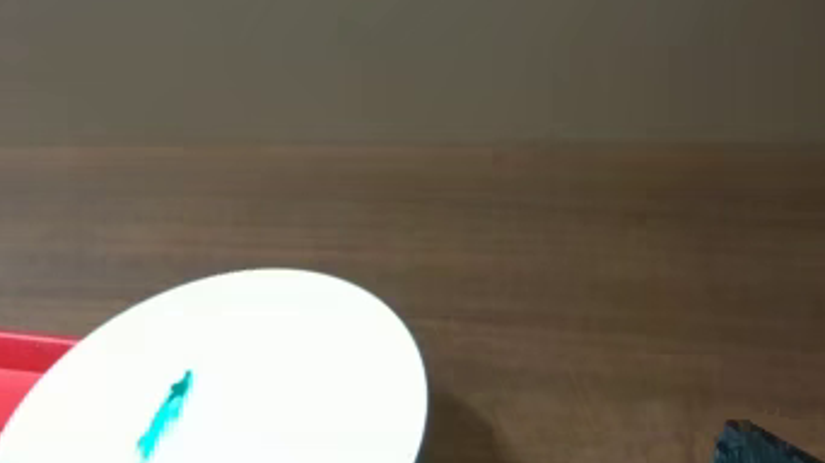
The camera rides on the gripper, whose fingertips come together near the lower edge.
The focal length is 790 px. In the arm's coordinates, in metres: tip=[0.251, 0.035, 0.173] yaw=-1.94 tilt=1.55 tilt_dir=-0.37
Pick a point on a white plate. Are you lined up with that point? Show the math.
White plate: pixel (206, 437)
Where the gripper would land, going straight down: below the image
Offset right in the image ≈ -0.069 m
Offset up in the image ≈ 0.181 m
Image right, in the arm's axes = (cos(yaw), sin(yaw)) = (cos(-1.94), sin(-1.94)) = (-0.361, -0.933)
Image up, in the arm's axes = (-sin(yaw), cos(yaw)) = (0.933, -0.361)
Move = offset right × image right + offset up × image up = -0.069 × (-0.361, -0.933) + 0.181 × (0.933, -0.361) = (0.194, -0.001) m
Goal = tip + move = (0.251, 0.035) + (0.194, -0.001) = (0.445, 0.034) m
Distance to move = √(0.194² + (-0.001)²) = 0.194 m
Lined up (within 0.02 m)? 0.194 ≥ 0.02, so no
